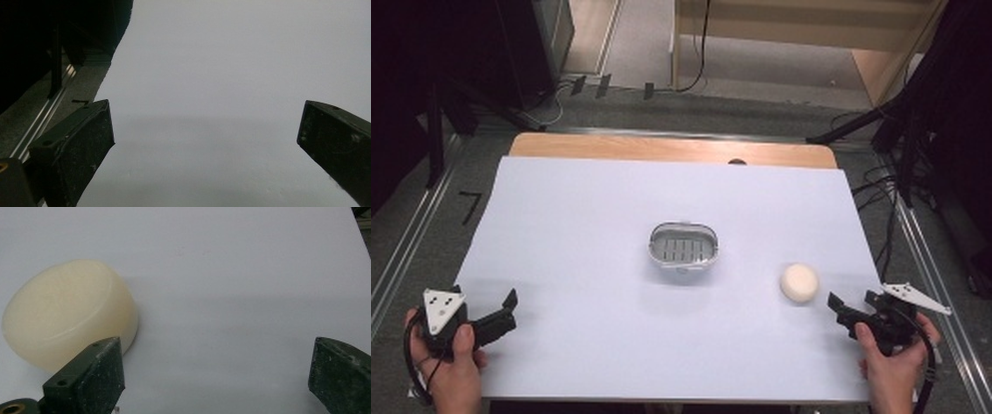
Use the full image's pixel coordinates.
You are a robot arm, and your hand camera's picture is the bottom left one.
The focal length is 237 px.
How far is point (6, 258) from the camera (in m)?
0.219
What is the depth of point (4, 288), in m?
0.192
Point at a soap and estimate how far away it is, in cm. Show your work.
Pixel: (70, 313)
Edge pixels: (4, 333), (132, 297)
Apparent span = sqrt((132 - 4)^2 + (333 - 297)^2) = 133 px
True span: about 6.4 cm
Depth = focal length * true span / apparent span = 237 * 6.4 / 133 = 11.4 cm
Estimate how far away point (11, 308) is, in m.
0.122
